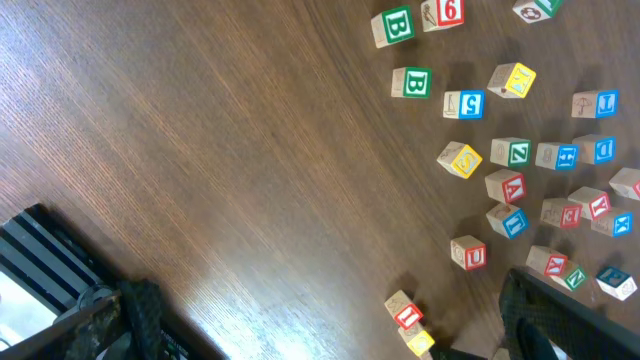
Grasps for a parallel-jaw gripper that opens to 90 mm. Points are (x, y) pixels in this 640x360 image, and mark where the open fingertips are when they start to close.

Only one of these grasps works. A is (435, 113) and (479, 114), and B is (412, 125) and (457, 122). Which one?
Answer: A

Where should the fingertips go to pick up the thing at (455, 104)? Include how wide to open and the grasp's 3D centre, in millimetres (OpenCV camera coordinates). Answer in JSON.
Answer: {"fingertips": [[448, 80], [454, 130]], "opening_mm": 58, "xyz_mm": [152, -87, 377]}

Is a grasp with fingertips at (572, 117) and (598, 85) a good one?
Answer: Yes

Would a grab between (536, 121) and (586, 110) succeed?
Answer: No

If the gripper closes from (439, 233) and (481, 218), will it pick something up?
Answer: No

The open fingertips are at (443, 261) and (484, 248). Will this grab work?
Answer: Yes

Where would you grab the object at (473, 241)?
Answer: [[442, 252], [483, 237]]

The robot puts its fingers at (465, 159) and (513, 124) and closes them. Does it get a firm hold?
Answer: No

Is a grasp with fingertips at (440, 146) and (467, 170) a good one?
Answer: Yes

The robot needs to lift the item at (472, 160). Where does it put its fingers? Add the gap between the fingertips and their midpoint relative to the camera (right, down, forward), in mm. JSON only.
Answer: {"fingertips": [[444, 181], [470, 139]], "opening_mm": 59, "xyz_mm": [166, -25, 396]}

